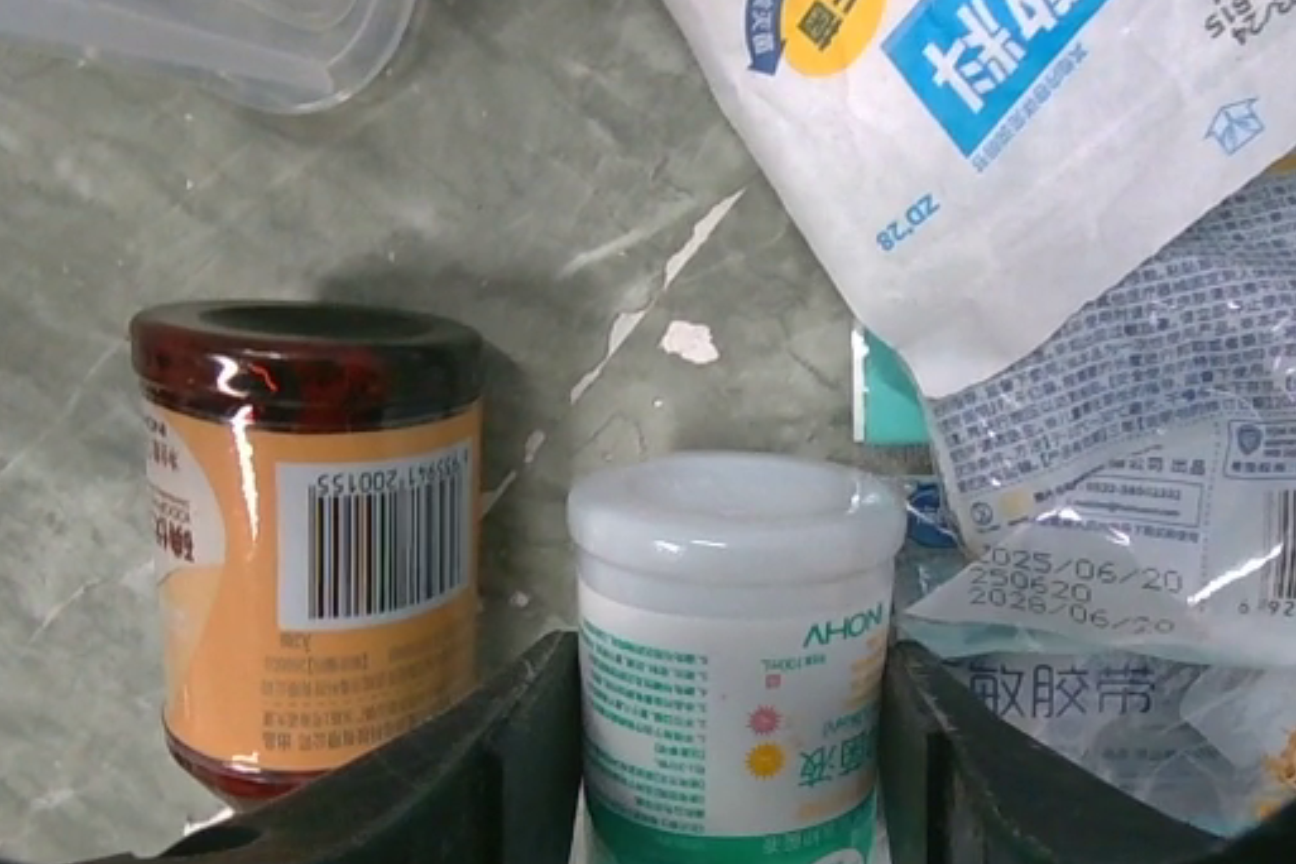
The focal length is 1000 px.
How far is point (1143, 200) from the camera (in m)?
0.12
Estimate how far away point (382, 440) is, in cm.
12.7
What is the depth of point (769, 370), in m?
0.15
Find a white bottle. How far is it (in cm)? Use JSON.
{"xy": [736, 569], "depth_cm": 11.6}
